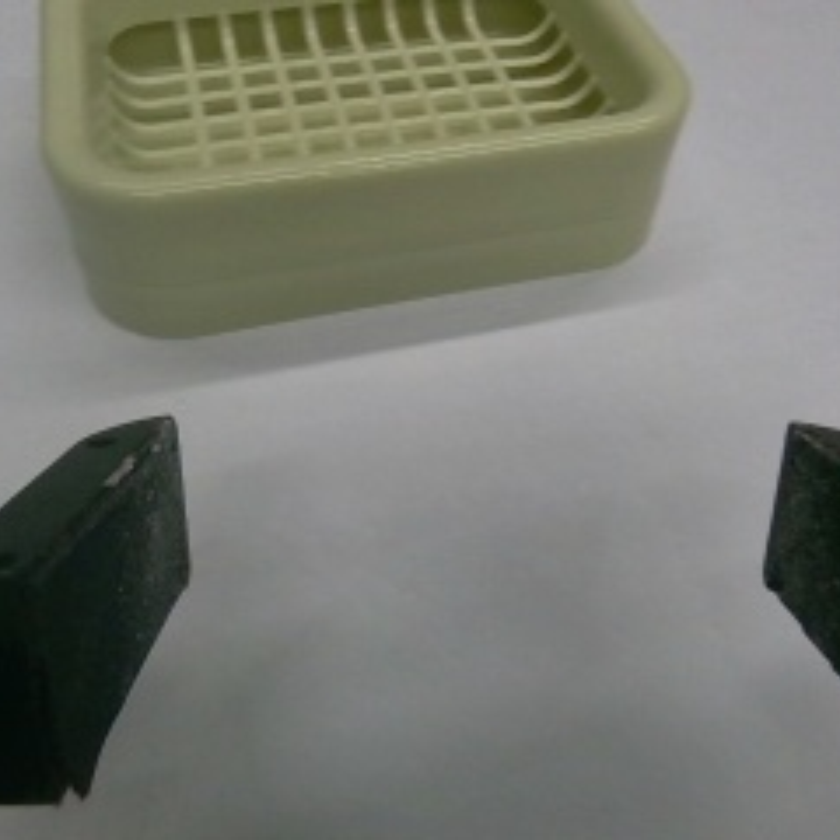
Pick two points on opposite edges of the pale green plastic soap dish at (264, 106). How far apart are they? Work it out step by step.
Real size ≈ 11.1 cm
Edges: (50, 168), (663, 168)
Apparent size = 663 - 50 = 613 px
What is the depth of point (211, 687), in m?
0.112
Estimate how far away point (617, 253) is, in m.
0.160
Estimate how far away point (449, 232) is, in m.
0.143
